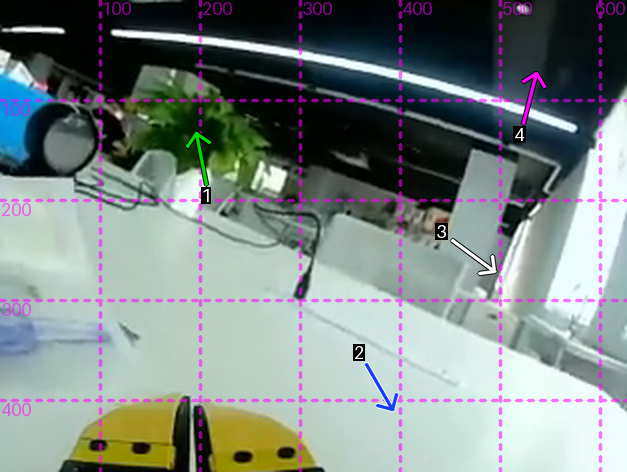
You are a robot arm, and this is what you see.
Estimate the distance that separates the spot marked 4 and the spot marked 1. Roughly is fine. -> About 352 centimetres.
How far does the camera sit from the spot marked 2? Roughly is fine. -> About 32 centimetres.
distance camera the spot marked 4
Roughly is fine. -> About 327 centimetres.
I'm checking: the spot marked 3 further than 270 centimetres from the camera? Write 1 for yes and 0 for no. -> 1
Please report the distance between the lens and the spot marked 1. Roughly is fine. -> About 93 centimetres.
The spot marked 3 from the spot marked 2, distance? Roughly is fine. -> About 565 centimetres.
